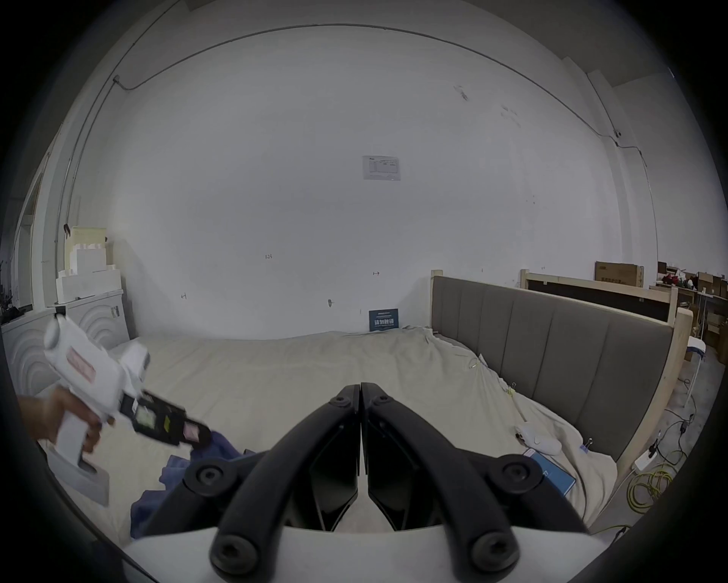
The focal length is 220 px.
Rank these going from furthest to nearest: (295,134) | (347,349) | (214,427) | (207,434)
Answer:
1. (295,134)
2. (347,349)
3. (214,427)
4. (207,434)

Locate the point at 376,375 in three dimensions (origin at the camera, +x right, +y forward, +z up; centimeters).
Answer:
(4.2, 71.2, -28.8)

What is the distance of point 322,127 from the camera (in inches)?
41.79

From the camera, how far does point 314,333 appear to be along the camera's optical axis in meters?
1.23

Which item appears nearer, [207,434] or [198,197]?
[207,434]

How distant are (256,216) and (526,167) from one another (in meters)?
2.10

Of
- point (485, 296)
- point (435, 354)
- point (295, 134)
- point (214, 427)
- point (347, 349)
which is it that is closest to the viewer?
point (214, 427)

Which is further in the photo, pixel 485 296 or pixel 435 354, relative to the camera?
pixel 435 354

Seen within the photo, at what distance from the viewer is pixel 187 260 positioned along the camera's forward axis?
3.449ft

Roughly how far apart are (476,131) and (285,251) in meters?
1.63

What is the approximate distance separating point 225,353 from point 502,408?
3.746ft

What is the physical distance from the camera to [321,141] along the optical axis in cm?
107.6

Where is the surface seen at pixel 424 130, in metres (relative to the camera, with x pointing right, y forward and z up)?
(0.404, 1.148, 1.082)

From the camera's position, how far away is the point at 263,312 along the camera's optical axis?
3.835ft

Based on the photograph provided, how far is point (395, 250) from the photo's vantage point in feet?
4.05

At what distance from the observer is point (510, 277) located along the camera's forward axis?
1.37 m

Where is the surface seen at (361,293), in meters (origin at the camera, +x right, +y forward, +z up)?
(-0.020, 1.238, -0.006)

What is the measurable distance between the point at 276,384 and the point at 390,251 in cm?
91.5

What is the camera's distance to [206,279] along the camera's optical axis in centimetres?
109.0

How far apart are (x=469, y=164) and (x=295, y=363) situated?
160.9cm

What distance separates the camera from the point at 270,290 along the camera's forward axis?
116.0cm

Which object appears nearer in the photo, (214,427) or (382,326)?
(214,427)

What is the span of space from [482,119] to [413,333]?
1736mm
